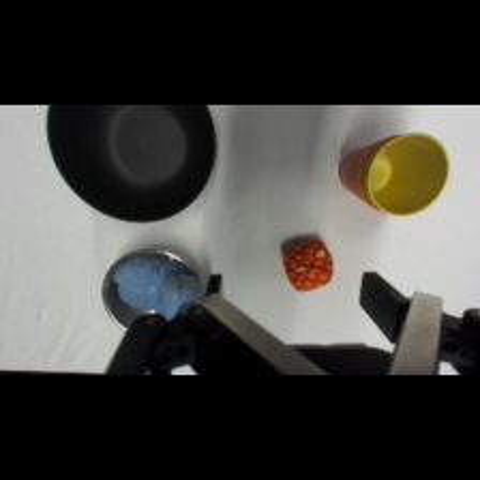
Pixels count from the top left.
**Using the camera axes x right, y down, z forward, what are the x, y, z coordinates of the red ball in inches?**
(3.3, 1.1, 12.7)

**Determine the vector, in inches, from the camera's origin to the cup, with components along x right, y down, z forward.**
(7.5, -3.3, 12.3)

